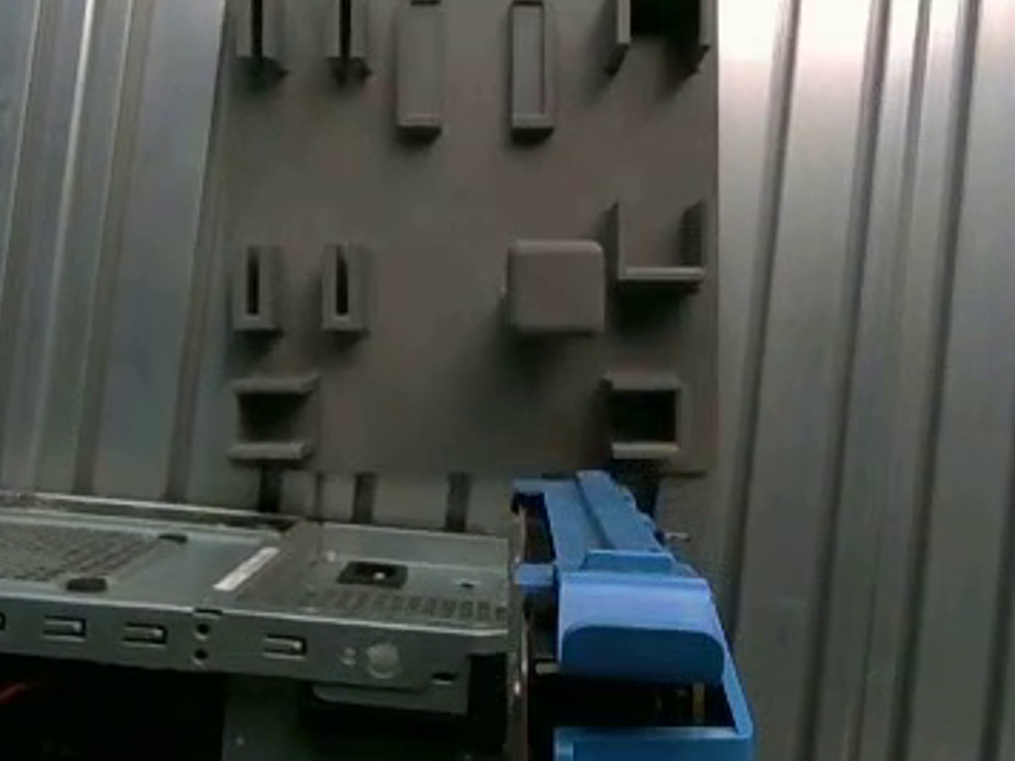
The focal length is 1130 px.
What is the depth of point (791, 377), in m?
0.485
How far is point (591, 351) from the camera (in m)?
0.476
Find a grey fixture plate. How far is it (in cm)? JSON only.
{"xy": [474, 215], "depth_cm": 47.5}
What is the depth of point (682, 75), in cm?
48.1
